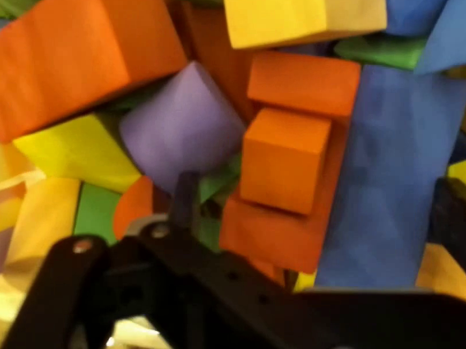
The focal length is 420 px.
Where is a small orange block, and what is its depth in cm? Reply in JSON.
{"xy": [308, 83], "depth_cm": 14.2}
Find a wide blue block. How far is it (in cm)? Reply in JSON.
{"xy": [408, 109], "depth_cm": 14.9}
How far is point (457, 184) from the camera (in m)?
0.147
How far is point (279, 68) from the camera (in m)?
0.145
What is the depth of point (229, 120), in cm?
15.0
